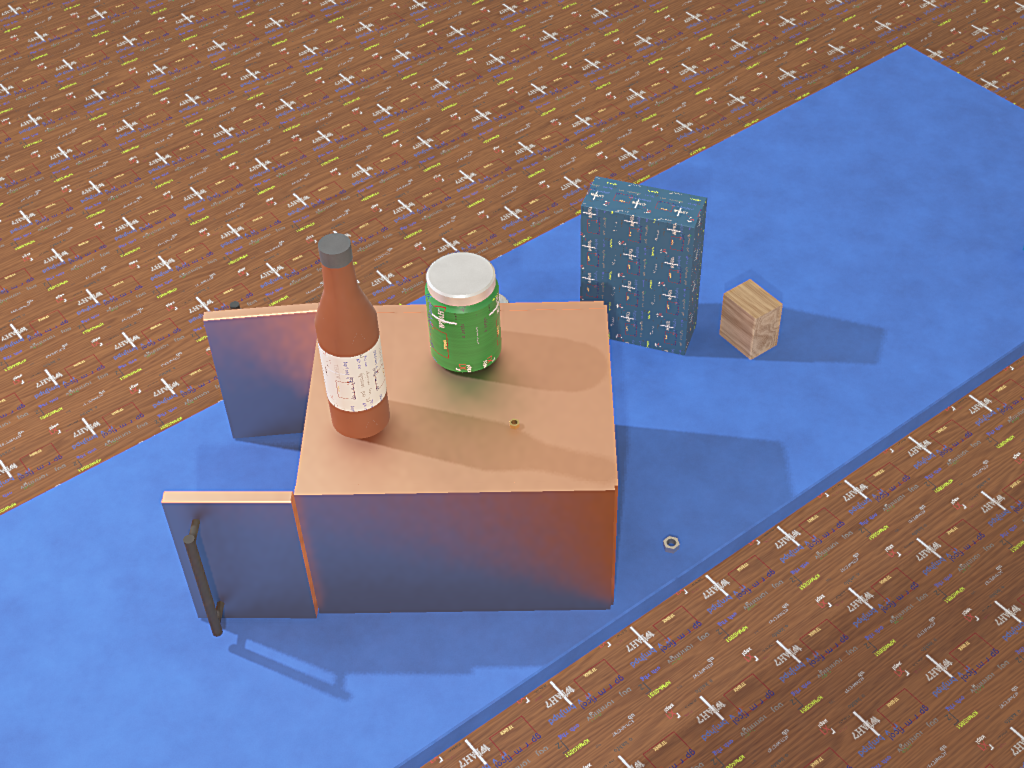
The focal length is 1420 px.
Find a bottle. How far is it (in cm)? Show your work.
Pixel: (349, 345)
Opposite edges: (318, 339), (378, 331)
Size in pixels = √((378 − 318)² + (339 − 331)²) = 61 px
True size ≈ 5.8 cm
Distance = focal length × true size ÷ size in pixels = 1420 × 5.8 ÷ 61 = 135.0 cm
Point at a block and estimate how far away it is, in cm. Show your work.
Pixel: (750, 319)
Opposite edges: (723, 297), (777, 340)
Size in pixels = √((777 − 723)² + (340 − 297)²) = 69 px
True size ≈ 8.9 cm
Distance = focal length × true size ÷ size in pixels = 1420 × 8.9 ÷ 69 = 183.2 cm
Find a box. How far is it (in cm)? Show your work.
Pixel: (643, 261)
Opposite edges: (580, 260), (700, 271)
Size in pixels = √((700 − 580)² + (271 − 260)²) = 121 px
True size ≈ 14.6 cm
Distance = focal length × true size ÷ size in pixels = 1420 × 14.6 ÷ 121 = 171.3 cm
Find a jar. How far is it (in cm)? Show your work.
Pixel: (463, 312)
Opposite edges: (459, 252), (466, 371)
Size in pixels = √((466 − 459)² + (371 − 252)²) = 119 px
True size ≈ 12.4 cm
Distance = focal length × true size ÷ size in pixels = 1420 × 12.4 ÷ 119 = 148.0 cm
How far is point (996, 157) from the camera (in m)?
2.052
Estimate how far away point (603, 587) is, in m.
1.493
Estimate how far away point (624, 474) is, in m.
1.653
